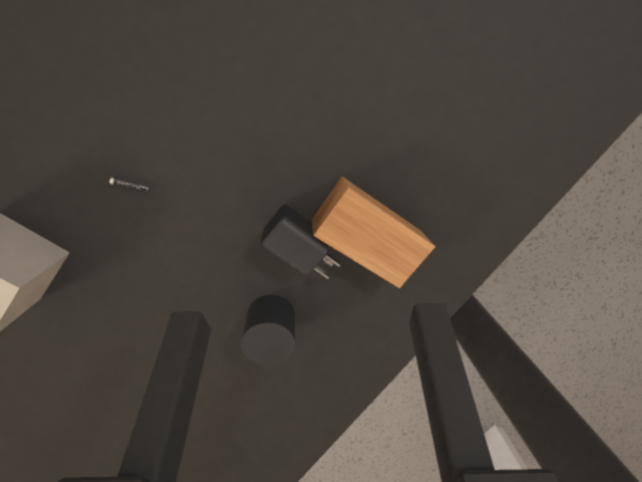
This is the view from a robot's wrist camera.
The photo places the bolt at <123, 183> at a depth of 236mm.
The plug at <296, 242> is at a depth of 229mm.
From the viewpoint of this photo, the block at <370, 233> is 233mm away.
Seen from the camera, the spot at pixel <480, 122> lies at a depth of 241mm.
